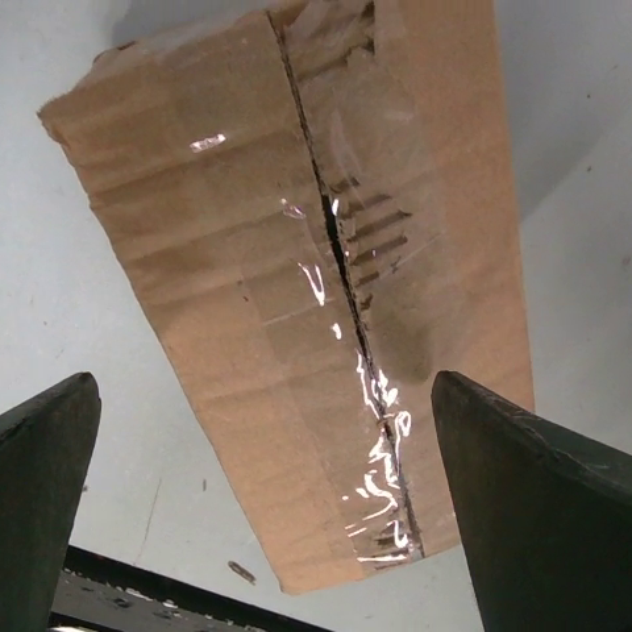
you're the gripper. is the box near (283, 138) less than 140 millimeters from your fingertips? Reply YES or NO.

YES

